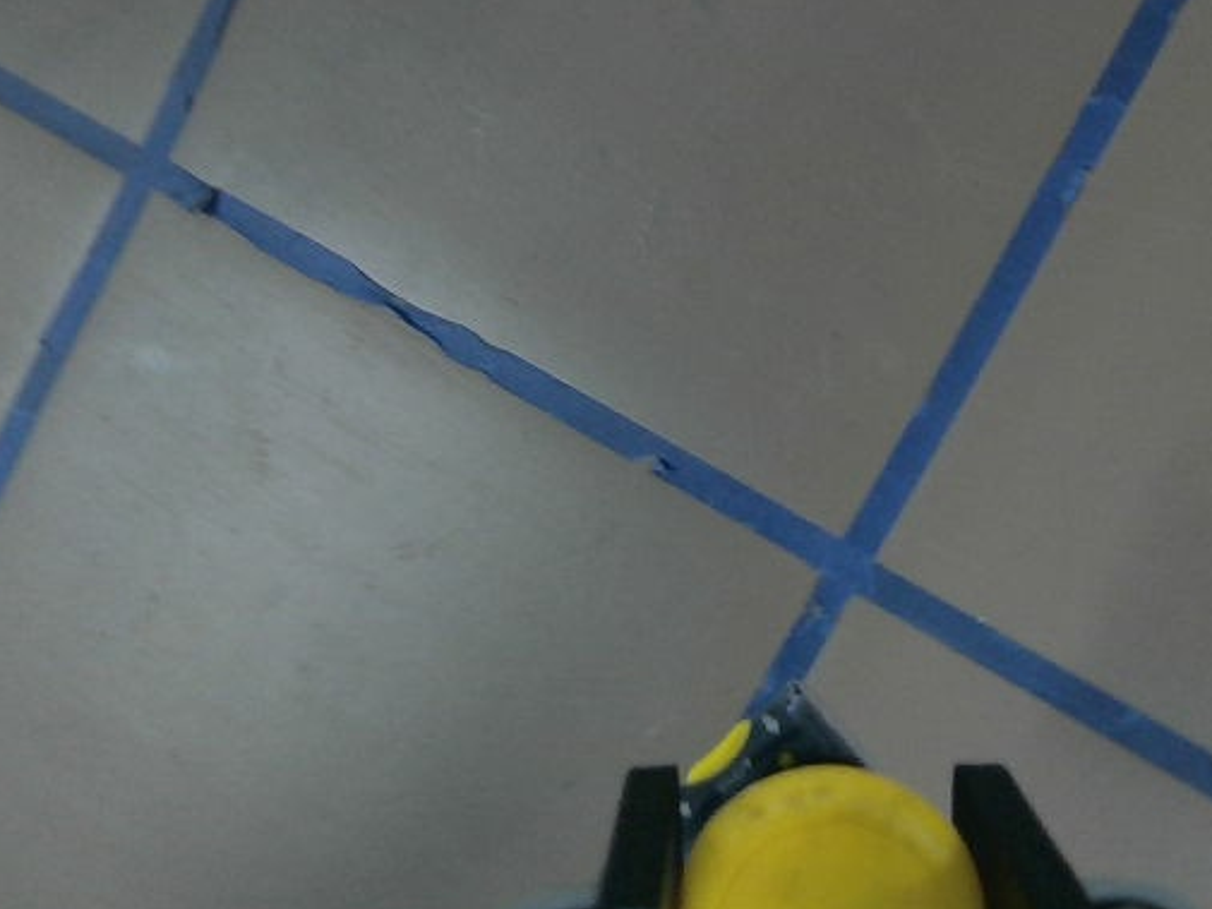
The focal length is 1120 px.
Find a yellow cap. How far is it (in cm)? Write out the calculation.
Position in the image: (829, 886)
Edges: (685, 886), (978, 886)
Apparent size = 978 − 685 = 293 px
Physical size ≈ 3.6 cm
Depth = focal length × physical size ÷ apparent size = 1120 × 3.6 ÷ 293 = 13.8 cm
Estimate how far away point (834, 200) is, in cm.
29.6
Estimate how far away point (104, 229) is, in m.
0.33
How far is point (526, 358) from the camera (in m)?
0.31
